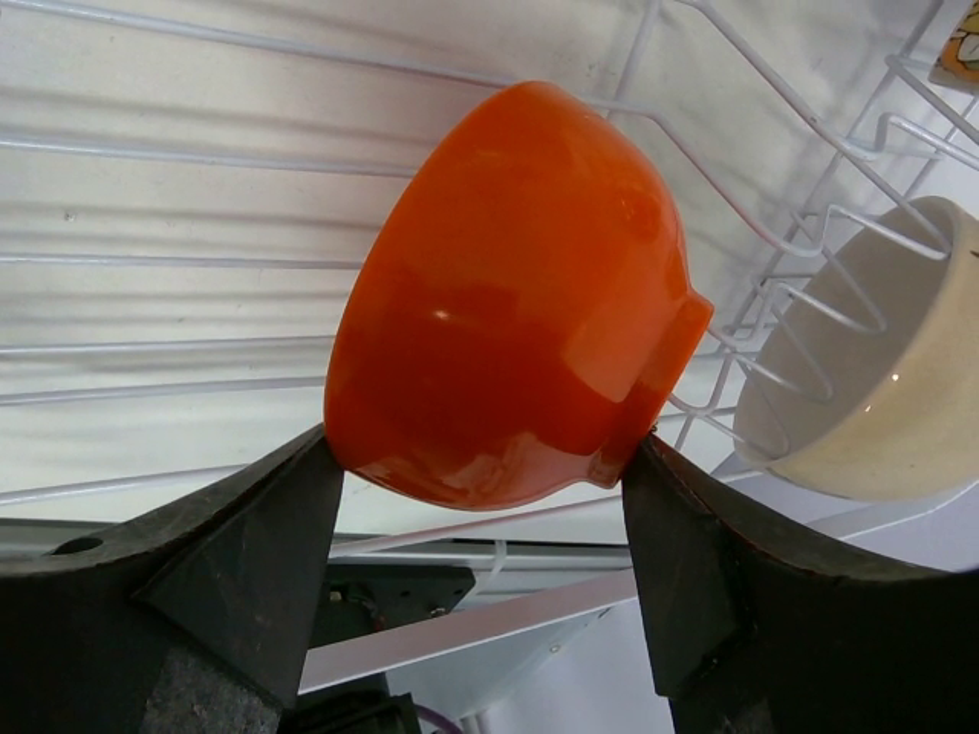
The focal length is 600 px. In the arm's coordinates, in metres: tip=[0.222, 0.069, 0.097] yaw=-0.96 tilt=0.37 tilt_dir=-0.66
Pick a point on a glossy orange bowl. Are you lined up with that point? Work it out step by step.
Glossy orange bowl: pixel (525, 321)
Spot straight below the gripper: (480, 438)
Offset right in the picture: about 0.007 m
Offset up in the picture: about 0.044 m
Picture right, in the arm's axes = (cos(yaw), sin(yaw)) = (cos(-0.96), sin(-0.96)) = (0.574, -0.819)
Picture up, in the arm's axes = (-sin(yaw), cos(yaw)) = (0.819, 0.574)
Move = offset right * picture right + offset up * picture up = 0.007 * (0.574, -0.819) + 0.044 * (0.819, 0.574) = (0.040, 0.020) m
Target = tip + move = (0.222, 0.069) + (0.040, 0.020) = (0.262, 0.089) m
Distance to move = sqrt(0.040^2 + 0.020^2) = 0.045 m
Lined up (within 0.02 m)? 0.045 >= 0.02, so no
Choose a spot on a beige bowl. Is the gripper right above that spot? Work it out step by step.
Beige bowl: pixel (895, 431)
Spot straight below the gripper: (480, 438)
Offset right in the picture: about 0.127 m
Offset up in the picture: about -0.026 m
Picture right, in the arm's axes = (cos(yaw), sin(yaw)) = (cos(-0.96), sin(-0.96)) = (0.574, -0.819)
Picture up, in the arm's axes = (-sin(yaw), cos(yaw)) = (0.819, 0.574)
Move = offset right * picture right + offset up * picture up = 0.127 * (0.574, -0.819) + (-0.026) * (0.819, 0.574) = (0.052, -0.119) m
Target = tip + move = (0.222, 0.069) + (0.052, -0.119) = (0.274, -0.050) m
Distance to move = sqrt(0.052^2 + (-0.119)^2) = 0.130 m
Lined up (within 0.02 m)? 0.130 >= 0.02, so no
